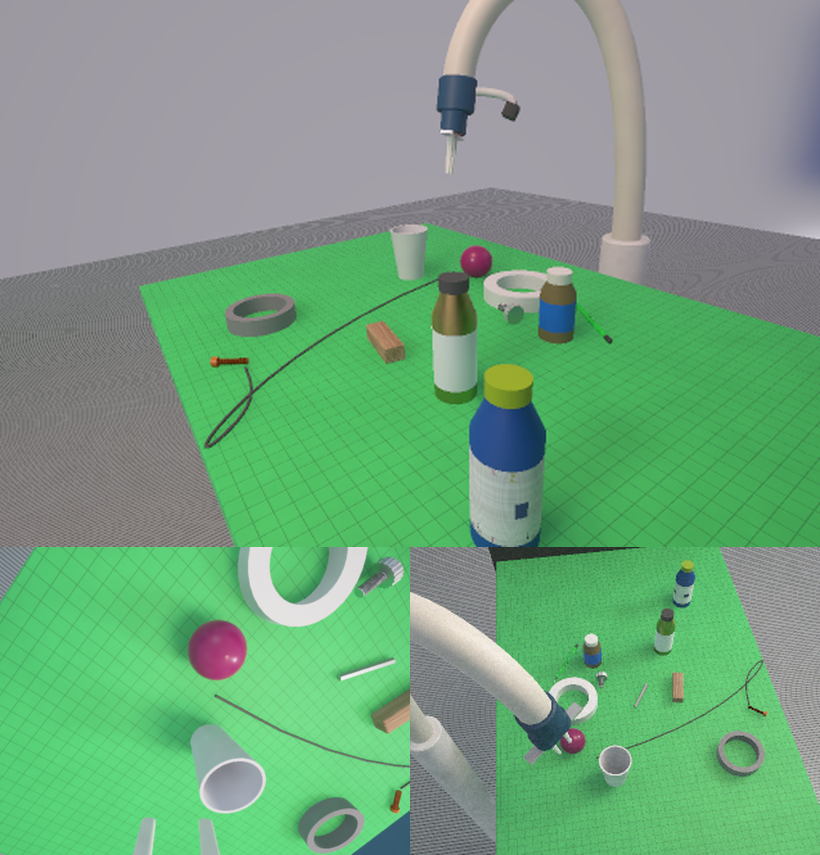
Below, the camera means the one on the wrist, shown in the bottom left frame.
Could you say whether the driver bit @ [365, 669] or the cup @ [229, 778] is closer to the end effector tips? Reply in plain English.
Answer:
It's the cup that's closer.
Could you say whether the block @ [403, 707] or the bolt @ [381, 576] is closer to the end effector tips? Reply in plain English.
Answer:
It's the bolt that's closer.
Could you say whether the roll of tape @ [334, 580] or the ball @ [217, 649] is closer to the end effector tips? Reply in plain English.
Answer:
It's the ball that's closer.
